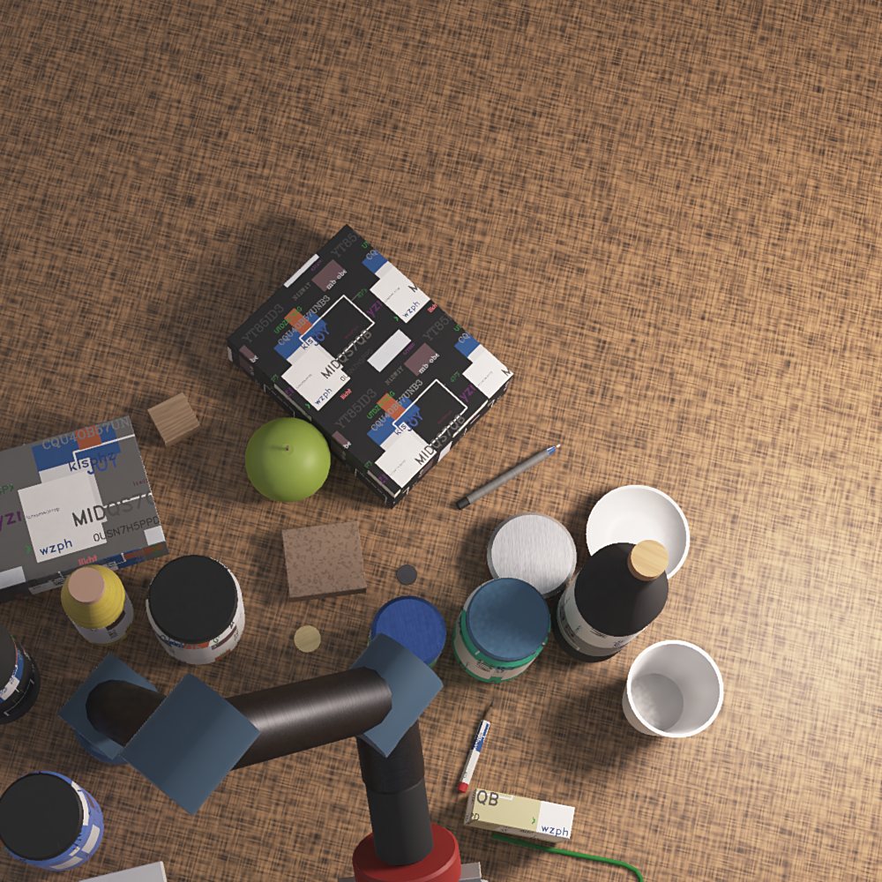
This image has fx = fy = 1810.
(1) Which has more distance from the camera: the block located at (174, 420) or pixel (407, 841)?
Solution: The block located at (174, 420)
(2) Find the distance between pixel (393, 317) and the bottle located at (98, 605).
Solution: 1.3 ft
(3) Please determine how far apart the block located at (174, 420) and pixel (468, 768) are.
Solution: 1.4 ft
